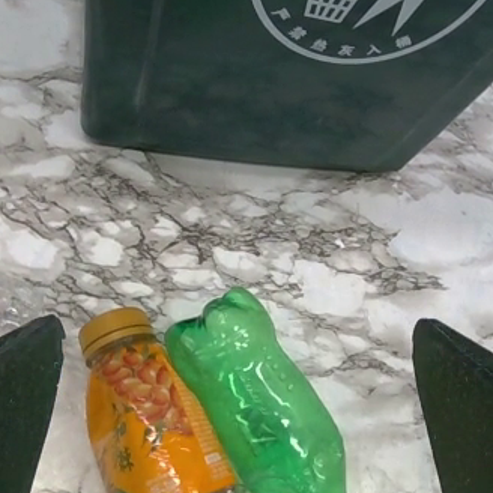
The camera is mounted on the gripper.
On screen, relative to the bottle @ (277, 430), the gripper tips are higher.
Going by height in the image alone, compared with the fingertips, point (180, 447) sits lower.
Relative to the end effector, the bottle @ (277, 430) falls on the right.
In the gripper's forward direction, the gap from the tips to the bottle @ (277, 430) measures 4.8 cm.
